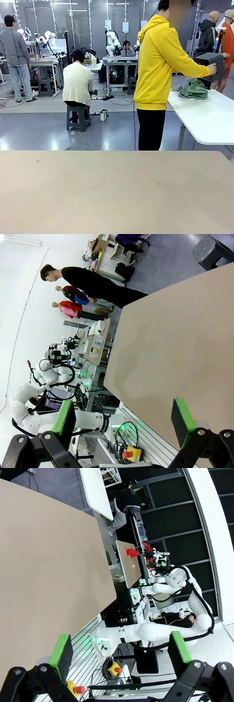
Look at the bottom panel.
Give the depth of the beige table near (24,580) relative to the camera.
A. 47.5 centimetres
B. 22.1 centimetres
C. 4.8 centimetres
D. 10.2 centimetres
A
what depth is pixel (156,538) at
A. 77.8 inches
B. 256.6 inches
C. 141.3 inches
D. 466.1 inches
C
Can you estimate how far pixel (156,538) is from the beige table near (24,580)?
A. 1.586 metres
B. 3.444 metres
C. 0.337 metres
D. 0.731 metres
B
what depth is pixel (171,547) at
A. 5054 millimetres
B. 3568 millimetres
B
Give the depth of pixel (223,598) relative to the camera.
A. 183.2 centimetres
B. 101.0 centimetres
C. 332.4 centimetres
C
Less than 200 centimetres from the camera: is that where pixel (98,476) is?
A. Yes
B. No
A
